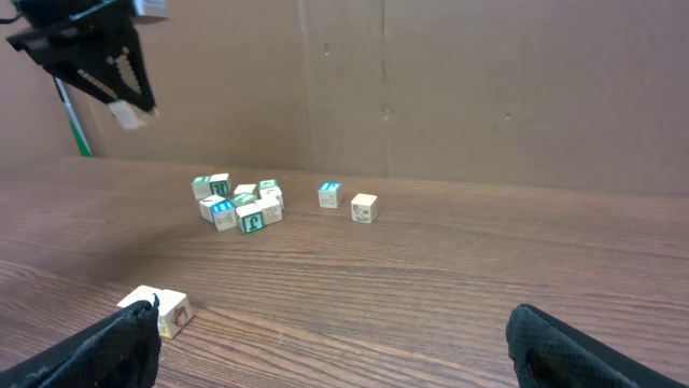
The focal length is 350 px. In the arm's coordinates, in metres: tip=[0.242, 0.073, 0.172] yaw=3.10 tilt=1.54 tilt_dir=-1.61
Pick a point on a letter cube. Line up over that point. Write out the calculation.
Letter cube: at (364, 203)
Where the gripper would land: below the picture
Gap right in the picture ≈ 0.018 m
Gap up in the picture ≈ 0.368 m
Picture right, in the arm's axes = (cos(yaw), sin(yaw)) = (cos(3.10), sin(3.10)) = (-0.999, 0.042)
Picture up, in the arm's axes = (-sin(yaw), cos(yaw)) = (-0.042, -0.999)
Move = gap right * picture right + gap up * picture up = 0.018 * (-0.999, 0.042) + 0.368 * (-0.042, -0.999) = (-0.033, -0.367) m
Target = tip + move = (0.242, 0.073) + (-0.033, -0.367) = (0.209, -0.294) m
Distance to move = sqrt((-0.033)^2 + (-0.367)^2) = 0.368 m
Lined up to begin with (within 0.02 m)? 0.368 >= 0.02, so no
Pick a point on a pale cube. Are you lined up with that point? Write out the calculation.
Pale cube: at (269, 204)
Where the gripper would land: below the picture
Gap right in the picture ≈ -0.120 m
Gap up in the picture ≈ 0.382 m
Picture right, in the arm's axes = (cos(yaw), sin(yaw)) = (cos(3.10), sin(3.10)) = (-0.999, 0.042)
Picture up, in the arm's axes = (-sin(yaw), cos(yaw)) = (-0.042, -0.999)
Move = gap right * picture right + gap up * picture up = -0.120 * (-0.999, 0.042) + 0.382 * (-0.042, -0.999) = (0.104, -0.387) m
Target = tip + move = (0.242, 0.073) + (0.104, -0.387) = (0.346, -0.314) m
Distance to move = sqrt(0.104^2 + (-0.387)^2) = 0.401 m
Lined up (within 0.02 m)? 0.401 >= 0.02, so no
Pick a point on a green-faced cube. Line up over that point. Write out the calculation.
Green-faced cube: at (250, 215)
Where the gripper would land: below the picture
Gap right in the picture ≈ -0.144 m
Gap up in the picture ≈ 0.358 m
Picture right, in the arm's axes = (cos(yaw), sin(yaw)) = (cos(3.10), sin(3.10)) = (-0.999, 0.042)
Picture up, in the arm's axes = (-sin(yaw), cos(yaw)) = (-0.042, -0.999)
Move = gap right * picture right + gap up * picture up = -0.144 * (-0.999, 0.042) + 0.358 * (-0.042, -0.999) = (0.129, -0.364) m
Target = tip + move = (0.242, 0.073) + (0.129, -0.364) = (0.371, -0.291) m
Distance to move = sqrt(0.129^2 + (-0.364)^2) = 0.386 m
Lined up to begin with (within 0.02 m)? 0.386 >= 0.02, so no
